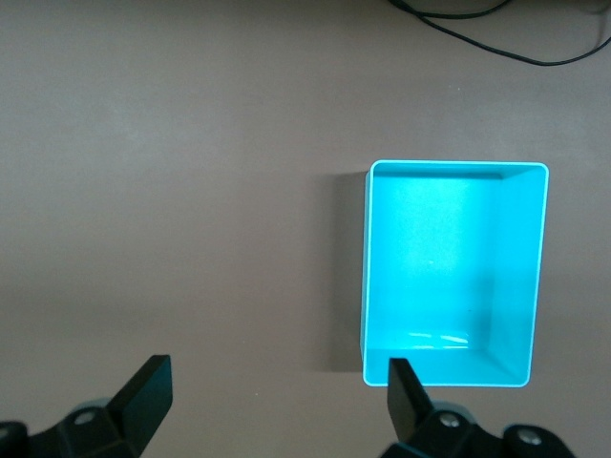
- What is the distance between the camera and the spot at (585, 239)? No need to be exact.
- 612 mm.
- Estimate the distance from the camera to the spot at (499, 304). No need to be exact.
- 605 mm.
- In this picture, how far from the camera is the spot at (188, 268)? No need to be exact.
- 614 mm.
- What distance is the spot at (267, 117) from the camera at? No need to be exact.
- 586 mm.
